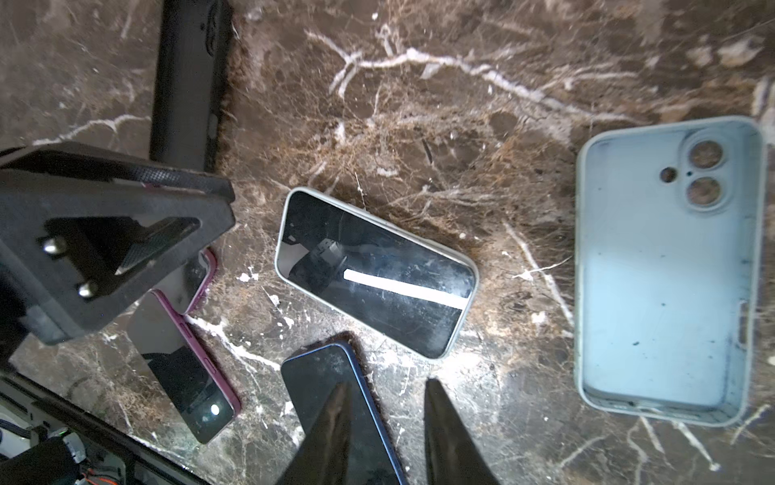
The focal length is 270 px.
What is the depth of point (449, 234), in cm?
18.7
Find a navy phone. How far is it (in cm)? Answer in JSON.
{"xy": [321, 374], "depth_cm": 21.7}
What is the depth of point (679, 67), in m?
0.142
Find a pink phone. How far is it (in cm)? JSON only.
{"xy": [185, 357], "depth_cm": 26.5}
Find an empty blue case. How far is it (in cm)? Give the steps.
Location: (666, 269)
Edges: (662, 419), (673, 123)
Size in pixels = √((673 − 662)² + (419 − 123)²) = 296 px
Physical size ≈ 15.3 cm
Depth = focal length × physical size / size in pixels = 270 × 15.3 / 296 = 14.0 cm
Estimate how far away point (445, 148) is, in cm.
18.2
